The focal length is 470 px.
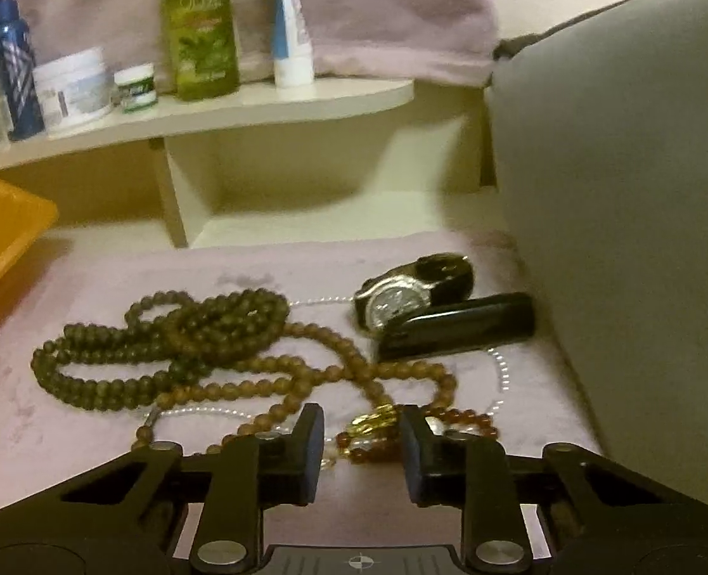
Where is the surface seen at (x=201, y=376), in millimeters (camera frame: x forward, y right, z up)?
(208, -71, -41)

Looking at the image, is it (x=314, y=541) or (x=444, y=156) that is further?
(x=444, y=156)

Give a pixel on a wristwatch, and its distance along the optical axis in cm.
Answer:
(405,295), 22.1 cm

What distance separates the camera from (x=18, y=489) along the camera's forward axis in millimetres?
155

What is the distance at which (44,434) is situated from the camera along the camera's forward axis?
7.20 inches

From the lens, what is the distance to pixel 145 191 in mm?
397

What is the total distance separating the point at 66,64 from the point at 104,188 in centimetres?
14.0

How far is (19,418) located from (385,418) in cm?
18.5

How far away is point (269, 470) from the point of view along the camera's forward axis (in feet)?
0.27

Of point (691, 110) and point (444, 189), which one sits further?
point (444, 189)

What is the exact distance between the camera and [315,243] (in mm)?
310

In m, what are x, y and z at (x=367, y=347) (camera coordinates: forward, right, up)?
(0.224, 0.006, -0.028)

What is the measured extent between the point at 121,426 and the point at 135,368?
3.9 cm

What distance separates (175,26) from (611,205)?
28.8 centimetres

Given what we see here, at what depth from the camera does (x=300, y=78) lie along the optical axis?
30.3cm

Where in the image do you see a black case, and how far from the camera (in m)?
(456,333), 0.211 m

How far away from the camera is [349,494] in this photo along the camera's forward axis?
6.26 inches

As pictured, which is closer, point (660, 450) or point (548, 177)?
point (660, 450)

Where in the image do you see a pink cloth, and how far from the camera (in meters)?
[77, 422], 0.190 meters

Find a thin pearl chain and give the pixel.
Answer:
(504, 375)

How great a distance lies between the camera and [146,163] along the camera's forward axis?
14.95 inches
